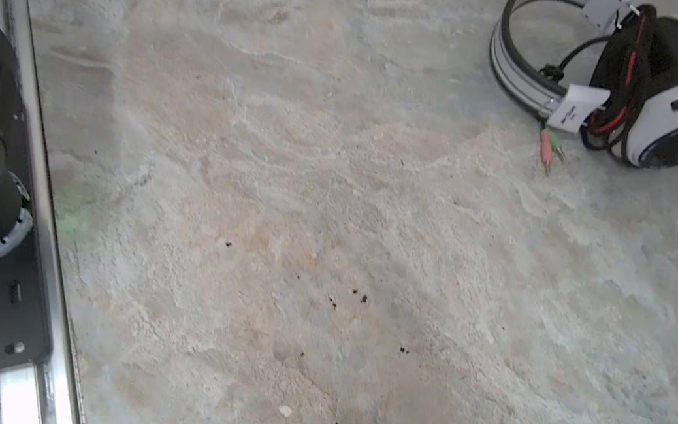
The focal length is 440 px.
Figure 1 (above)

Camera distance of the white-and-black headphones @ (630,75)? About 474 mm.
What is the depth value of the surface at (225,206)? About 342 mm.
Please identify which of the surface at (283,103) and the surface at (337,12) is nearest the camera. The surface at (283,103).
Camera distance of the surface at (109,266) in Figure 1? About 290 mm.
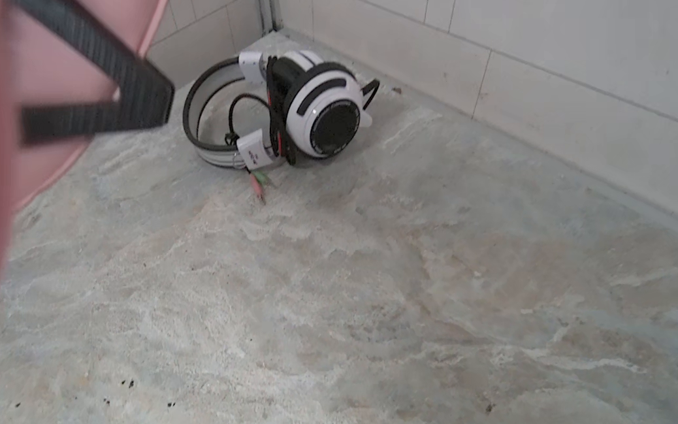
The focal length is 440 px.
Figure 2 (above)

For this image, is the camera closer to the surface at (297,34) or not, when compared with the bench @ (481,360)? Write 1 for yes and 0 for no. 0
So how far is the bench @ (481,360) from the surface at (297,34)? About 612 mm.
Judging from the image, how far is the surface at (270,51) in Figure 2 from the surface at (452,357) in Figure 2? About 547 mm.
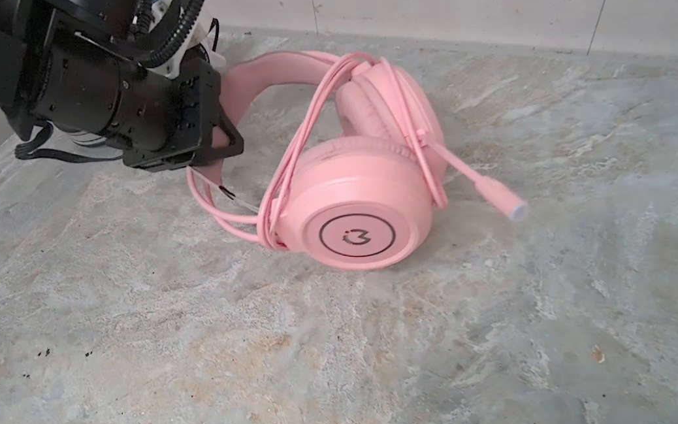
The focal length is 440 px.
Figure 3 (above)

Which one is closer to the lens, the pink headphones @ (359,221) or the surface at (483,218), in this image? The pink headphones @ (359,221).
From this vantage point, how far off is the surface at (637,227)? About 377 mm.
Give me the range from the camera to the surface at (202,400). About 324 mm.
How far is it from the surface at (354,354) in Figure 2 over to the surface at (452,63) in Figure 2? About 398 mm.
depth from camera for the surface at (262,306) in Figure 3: About 373 mm.
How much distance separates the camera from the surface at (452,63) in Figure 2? About 632 mm.
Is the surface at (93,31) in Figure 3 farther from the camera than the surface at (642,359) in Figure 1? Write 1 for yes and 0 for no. 0
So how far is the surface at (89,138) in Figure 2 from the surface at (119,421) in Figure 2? About 309 mm.
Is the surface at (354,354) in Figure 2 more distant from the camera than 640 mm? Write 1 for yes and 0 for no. 0
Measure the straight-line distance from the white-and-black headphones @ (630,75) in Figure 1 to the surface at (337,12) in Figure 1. About 280 mm.
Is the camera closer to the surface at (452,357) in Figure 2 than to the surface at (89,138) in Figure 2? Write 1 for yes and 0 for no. 0
